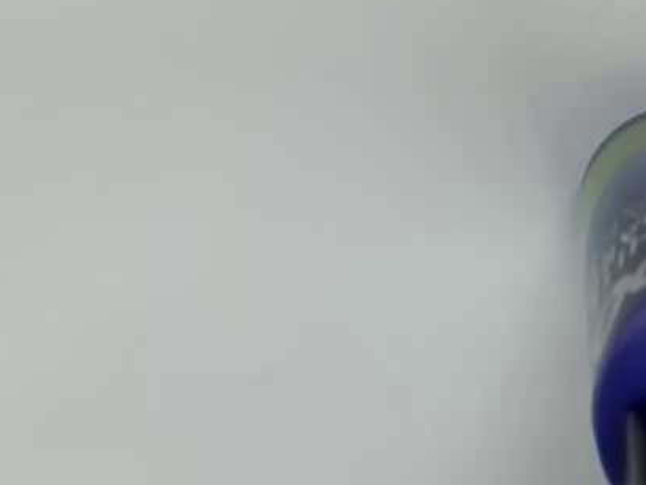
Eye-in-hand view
depth of the surface at (x=318, y=32) (mm) = 306
the surface at (x=349, y=343) observed depth (mm) = 327
range to the surface at (x=461, y=97) (mm) = 306
